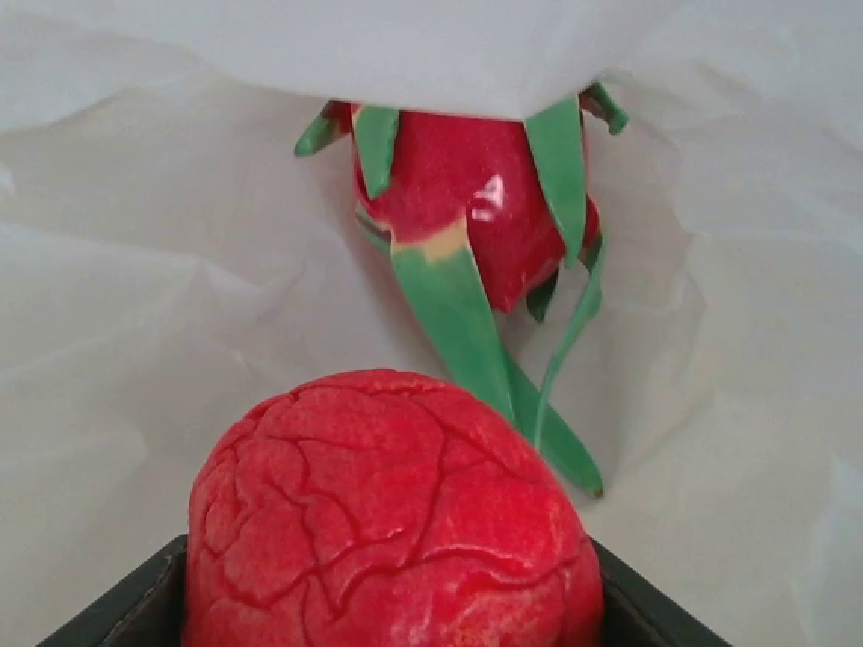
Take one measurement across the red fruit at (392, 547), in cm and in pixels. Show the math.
Real span ≈ 5.6 cm
Opposite edges: (189, 547), (591, 547)
Span in pixels = 591 − 189 = 402 px
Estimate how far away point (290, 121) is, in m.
0.303
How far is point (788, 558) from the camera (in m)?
0.209
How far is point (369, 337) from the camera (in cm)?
24.7
